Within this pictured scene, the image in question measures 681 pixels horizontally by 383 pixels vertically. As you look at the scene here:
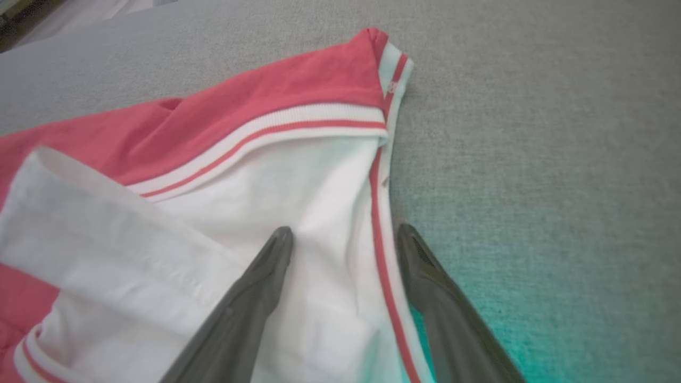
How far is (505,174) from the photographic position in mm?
106

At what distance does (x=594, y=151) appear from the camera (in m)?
0.105

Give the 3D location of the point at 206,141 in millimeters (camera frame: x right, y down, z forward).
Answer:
(-61, -33, 119)

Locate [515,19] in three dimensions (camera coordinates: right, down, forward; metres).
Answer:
(0.105, -0.116, 0.151)

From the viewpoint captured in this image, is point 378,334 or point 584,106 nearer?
point 378,334

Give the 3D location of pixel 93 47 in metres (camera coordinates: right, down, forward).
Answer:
(-0.231, -0.155, 0.231)

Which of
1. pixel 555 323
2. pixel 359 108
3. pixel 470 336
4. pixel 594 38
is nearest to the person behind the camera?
pixel 470 336

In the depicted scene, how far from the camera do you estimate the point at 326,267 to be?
93mm

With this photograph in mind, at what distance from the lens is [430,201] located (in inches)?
4.16

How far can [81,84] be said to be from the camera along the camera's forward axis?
194 mm

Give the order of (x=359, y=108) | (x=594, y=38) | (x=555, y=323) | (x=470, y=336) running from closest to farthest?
(x=470, y=336) < (x=555, y=323) < (x=359, y=108) < (x=594, y=38)

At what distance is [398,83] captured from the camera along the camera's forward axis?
4.89 inches

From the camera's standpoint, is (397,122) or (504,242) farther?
(397,122)

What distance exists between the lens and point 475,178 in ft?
0.352

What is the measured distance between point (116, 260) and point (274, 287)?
60mm

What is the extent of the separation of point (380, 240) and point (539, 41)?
14.8cm

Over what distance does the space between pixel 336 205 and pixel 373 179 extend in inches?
0.77

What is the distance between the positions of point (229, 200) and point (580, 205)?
5.39 inches

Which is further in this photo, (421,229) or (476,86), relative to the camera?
(476,86)

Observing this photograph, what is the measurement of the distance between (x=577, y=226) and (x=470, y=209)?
0.125ft

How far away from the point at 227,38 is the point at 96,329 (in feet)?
0.633

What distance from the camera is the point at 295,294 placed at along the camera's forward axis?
0.302ft

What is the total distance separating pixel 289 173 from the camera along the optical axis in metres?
0.107
